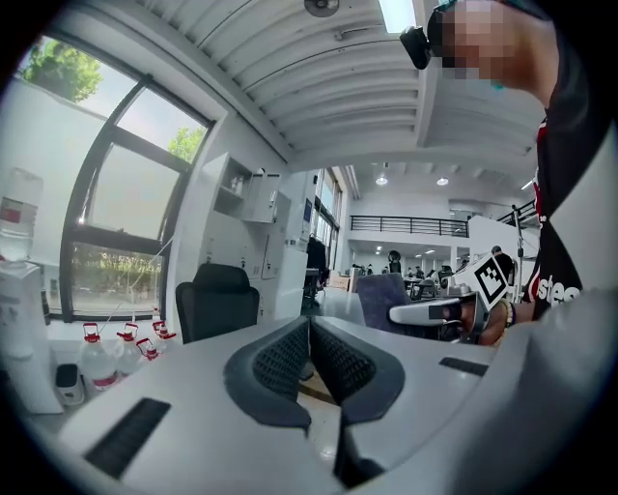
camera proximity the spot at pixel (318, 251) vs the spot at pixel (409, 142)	the spot at pixel (409, 142)
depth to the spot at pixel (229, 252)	40.2 inches
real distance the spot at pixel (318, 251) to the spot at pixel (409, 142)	108.0 inches
